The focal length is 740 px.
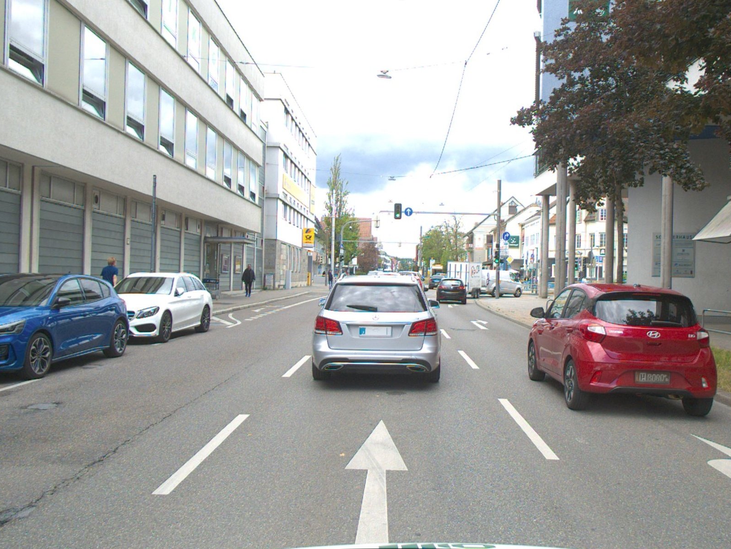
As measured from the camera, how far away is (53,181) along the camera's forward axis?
20.8m

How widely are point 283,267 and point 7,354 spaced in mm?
46575

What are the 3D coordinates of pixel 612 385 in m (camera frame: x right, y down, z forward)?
(2.71, 1.16, 8.00)

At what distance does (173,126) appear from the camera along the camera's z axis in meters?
29.0

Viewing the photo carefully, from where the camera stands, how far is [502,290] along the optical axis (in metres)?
56.4

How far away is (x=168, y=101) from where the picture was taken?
1173 inches

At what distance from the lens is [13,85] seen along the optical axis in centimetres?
1662

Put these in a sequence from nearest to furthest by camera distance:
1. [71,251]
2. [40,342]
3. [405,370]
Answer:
[405,370] → [40,342] → [71,251]

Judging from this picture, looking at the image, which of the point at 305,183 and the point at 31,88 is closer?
the point at 31,88

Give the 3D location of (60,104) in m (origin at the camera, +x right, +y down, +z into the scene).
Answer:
(-7.68, -4.05, 18.89)

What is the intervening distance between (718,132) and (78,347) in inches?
400

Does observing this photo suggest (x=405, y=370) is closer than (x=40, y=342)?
Yes

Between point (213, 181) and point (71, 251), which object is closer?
point (71, 251)

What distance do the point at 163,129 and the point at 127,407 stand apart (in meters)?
23.0

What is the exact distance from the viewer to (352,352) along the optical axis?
9.45 m

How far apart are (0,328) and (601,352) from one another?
7849 millimetres

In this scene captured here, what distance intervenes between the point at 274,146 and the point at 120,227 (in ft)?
94.9

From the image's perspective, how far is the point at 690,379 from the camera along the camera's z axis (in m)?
7.88

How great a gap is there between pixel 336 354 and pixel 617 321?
3.46 meters

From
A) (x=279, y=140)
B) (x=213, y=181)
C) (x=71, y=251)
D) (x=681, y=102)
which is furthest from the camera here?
(x=279, y=140)

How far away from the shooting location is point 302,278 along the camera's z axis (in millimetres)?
68837

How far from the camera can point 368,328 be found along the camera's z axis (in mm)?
9492

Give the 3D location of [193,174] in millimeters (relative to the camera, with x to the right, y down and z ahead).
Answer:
(-7193, -3966, 31229)
